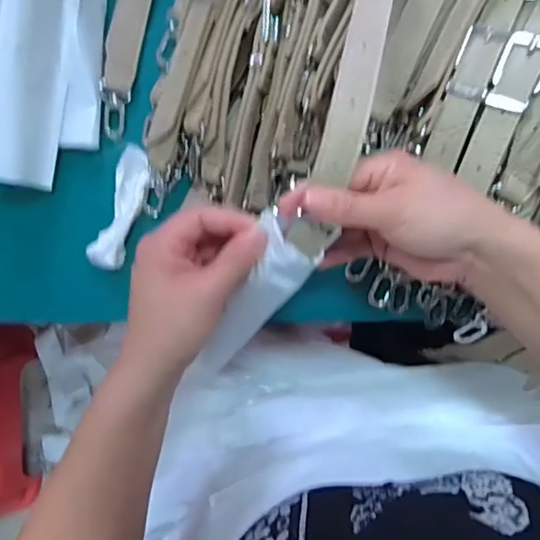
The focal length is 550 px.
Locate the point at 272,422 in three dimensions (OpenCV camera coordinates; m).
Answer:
(0.002, 0.130, 0.467)

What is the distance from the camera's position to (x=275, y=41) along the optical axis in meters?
0.403

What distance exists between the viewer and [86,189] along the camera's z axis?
0.451 m

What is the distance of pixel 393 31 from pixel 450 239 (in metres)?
0.171

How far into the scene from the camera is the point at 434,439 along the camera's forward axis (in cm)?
43.8

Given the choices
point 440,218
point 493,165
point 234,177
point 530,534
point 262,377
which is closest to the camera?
point 530,534

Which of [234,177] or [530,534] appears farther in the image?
[234,177]

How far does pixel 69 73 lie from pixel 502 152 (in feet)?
1.080

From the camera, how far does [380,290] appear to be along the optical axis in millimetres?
429

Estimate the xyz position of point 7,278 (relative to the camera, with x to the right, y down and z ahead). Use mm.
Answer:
(-220, 7, 460)

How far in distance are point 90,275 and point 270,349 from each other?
7.79 inches

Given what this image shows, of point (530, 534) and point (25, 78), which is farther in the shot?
point (25, 78)

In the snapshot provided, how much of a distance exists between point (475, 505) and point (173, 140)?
1.043 feet

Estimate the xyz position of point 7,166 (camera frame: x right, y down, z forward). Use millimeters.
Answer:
(-197, -78, 413)

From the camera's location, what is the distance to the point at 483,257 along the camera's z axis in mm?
316

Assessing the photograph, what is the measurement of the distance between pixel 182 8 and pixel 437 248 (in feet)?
0.867

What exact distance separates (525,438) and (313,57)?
0.335 meters

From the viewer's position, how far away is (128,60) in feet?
1.466

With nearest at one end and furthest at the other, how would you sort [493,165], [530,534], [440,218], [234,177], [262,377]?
[530,534] → [440,218] → [493,165] → [234,177] → [262,377]

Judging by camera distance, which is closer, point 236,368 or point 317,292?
point 317,292

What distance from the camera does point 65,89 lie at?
1.418ft

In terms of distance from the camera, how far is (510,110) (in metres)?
0.372

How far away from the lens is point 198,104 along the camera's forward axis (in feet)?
1.321
